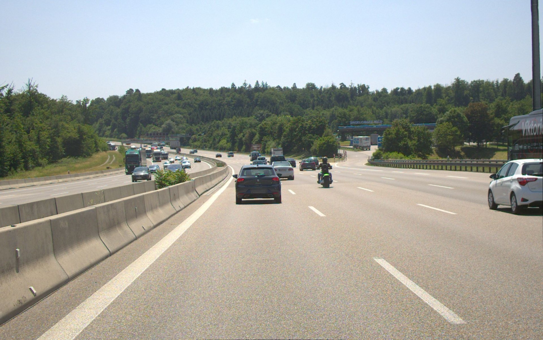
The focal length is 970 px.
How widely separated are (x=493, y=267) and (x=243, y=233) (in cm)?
875

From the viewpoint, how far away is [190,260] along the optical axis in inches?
643

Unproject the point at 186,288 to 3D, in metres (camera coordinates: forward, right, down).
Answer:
(12.53, -1.07, 1.57)

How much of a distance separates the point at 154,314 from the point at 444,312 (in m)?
3.12

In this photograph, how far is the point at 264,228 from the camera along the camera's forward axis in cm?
2433

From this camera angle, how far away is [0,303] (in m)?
9.25

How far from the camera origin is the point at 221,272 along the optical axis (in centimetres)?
1449

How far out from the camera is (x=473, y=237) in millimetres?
20684

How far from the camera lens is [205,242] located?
2032 cm

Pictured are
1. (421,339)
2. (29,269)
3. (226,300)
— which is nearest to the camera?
(421,339)

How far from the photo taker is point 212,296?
11826 millimetres

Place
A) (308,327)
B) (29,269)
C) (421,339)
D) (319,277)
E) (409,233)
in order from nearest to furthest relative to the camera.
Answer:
(421,339)
(308,327)
(29,269)
(319,277)
(409,233)

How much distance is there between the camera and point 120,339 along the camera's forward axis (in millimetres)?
8925

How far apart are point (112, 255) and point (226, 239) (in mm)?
5973

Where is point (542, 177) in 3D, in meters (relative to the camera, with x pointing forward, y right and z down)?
(24.93, 7.03, 0.27)

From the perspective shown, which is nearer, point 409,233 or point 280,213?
point 409,233

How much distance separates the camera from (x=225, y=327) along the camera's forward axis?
9660mm

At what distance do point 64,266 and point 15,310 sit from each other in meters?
2.87

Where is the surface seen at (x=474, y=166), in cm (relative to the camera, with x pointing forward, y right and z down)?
(7754, 1640, 2)

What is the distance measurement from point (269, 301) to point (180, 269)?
155 inches

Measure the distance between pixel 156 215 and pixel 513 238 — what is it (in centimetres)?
844

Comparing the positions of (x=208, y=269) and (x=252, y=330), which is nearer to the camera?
(x=252, y=330)
